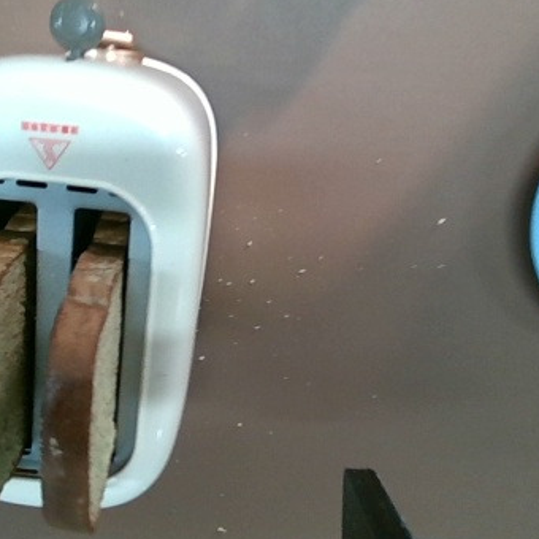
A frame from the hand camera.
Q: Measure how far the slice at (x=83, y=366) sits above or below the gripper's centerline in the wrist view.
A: Up 0.6 in.
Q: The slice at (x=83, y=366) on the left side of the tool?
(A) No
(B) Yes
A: B
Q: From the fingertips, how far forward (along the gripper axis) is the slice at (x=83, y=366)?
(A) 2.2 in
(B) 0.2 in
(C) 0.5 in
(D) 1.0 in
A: A
